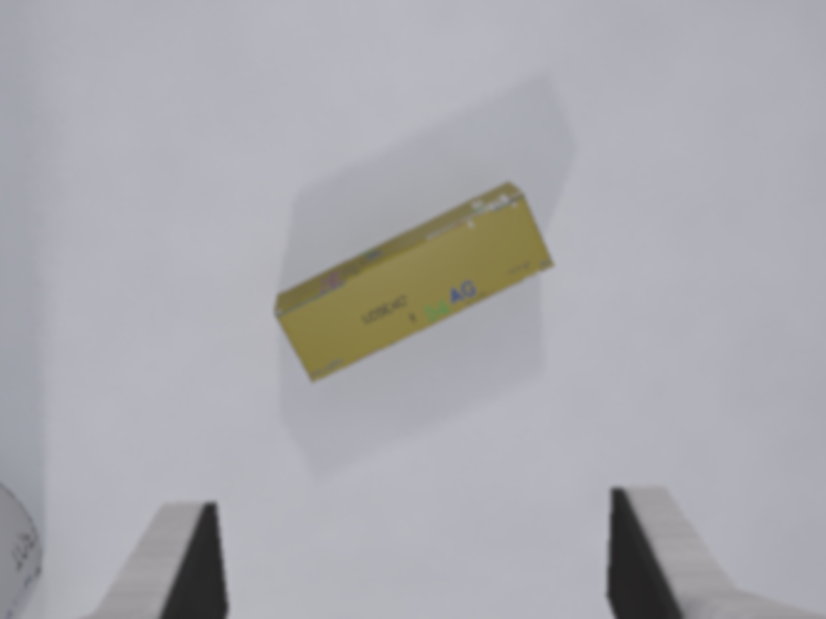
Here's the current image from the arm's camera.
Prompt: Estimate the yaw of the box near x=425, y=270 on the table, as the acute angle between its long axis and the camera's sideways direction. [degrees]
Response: 25

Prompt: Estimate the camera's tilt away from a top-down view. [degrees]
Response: 16

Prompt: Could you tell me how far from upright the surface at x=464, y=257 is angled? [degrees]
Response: 90

